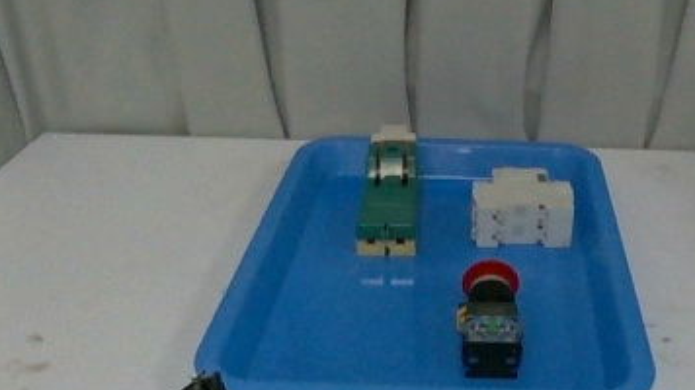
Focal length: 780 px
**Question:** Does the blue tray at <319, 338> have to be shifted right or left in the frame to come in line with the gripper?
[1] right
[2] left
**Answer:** 1

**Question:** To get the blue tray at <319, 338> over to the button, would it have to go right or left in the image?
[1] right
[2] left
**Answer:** 1

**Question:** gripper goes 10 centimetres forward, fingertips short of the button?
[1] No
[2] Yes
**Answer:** 2

